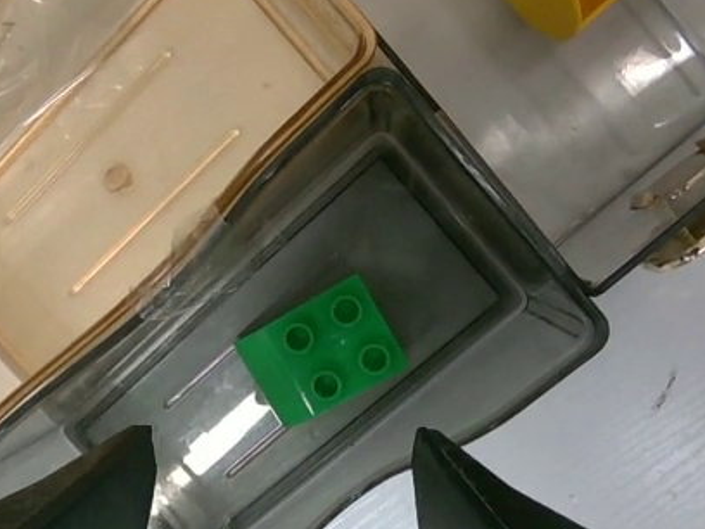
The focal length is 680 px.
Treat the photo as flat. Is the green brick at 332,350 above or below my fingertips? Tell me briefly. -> In the photo, the green brick at 332,350 is above the fingertips.
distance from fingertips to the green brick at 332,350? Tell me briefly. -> The gap between the jaw tips and the green brick at 332,350 is about 5.7 centimetres.
